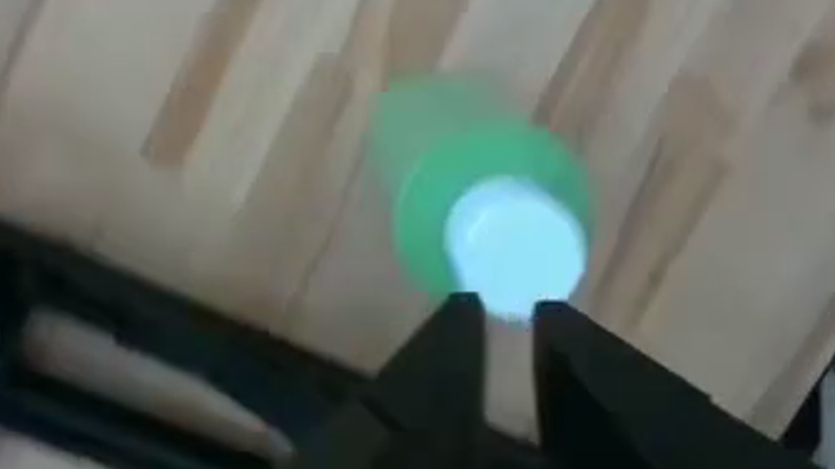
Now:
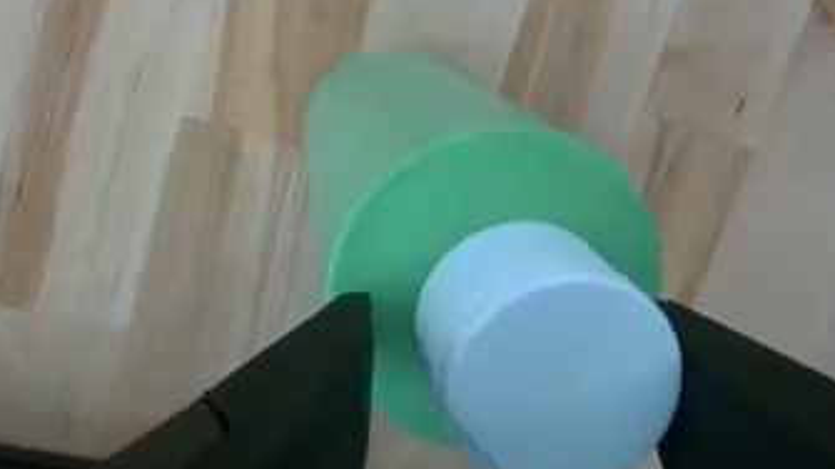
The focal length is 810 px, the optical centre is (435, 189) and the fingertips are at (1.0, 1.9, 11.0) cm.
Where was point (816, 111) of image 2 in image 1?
[783, 142]
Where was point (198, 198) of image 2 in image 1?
[317, 111]
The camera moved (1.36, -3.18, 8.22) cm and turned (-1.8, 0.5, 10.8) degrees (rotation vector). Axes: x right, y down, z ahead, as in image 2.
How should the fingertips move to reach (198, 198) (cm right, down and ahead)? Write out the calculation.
In image 1: (317, 111)
Lens distortion: small
With the camera's turn undone = (317, 111) rotated by (1.8, -0.5, -10.8) degrees = (294, 110)
Parallax in x = 294 - 198 = 96 px
Pixels from centre = 294 - 435 = -141 px
Depth = (focal length * move right - pixels from centre * move ahead) / parallax = (810 * 1.36 - (-141) * 8.22) / 96 = (1101.6 - (-1159.02)) / 96 = 2260.62 / 96 = 23.5 cm
Right of the camera = (x - centre x) * depth / focal length = (198 - 435) * 23.5 / 810 = -6.9 cm
Down from the camera = (y - centre y) * depth / focal length = (198 - 189) * 23.5 / 810 = 0.3 cm
Offset = (right, down, depth) - fingertips = (-6.9, 0.3, 23.5) - (1.0, 1.9, 11.0) = (-7.9, -1.6, 12.5) cm
Would the fingertips close on that exact spot? no
